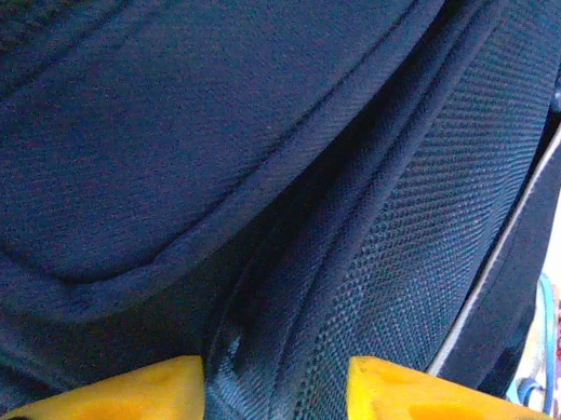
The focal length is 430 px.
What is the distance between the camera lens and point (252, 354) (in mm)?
86

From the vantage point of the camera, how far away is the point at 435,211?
11.4cm

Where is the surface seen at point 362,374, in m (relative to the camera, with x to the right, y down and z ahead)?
(0.016, 0.031, 0.080)

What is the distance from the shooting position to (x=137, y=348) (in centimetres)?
8.0

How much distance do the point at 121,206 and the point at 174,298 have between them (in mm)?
23

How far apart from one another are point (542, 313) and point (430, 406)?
0.56 m

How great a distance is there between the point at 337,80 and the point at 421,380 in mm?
57

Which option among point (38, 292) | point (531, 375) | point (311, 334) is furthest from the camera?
point (531, 375)

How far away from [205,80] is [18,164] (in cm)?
3.2

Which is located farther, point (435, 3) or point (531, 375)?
point (531, 375)

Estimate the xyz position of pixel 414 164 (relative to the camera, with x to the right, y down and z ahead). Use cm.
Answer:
(3.1, -1.1, 10.1)

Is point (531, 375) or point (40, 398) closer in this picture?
point (40, 398)

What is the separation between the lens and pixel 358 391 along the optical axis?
0.08 m

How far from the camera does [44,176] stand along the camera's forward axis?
0.06 m

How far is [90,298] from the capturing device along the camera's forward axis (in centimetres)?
6.5

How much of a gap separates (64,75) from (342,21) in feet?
0.16

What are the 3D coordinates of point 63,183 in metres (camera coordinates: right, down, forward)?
(-0.033, -0.004, 0.063)

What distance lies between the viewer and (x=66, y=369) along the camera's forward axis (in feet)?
0.23

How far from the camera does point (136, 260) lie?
70 millimetres

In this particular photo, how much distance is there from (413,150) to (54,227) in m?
0.07

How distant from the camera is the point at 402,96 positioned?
0.314 feet

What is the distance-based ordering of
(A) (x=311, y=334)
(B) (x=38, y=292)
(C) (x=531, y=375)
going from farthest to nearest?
(C) (x=531, y=375) → (A) (x=311, y=334) → (B) (x=38, y=292)
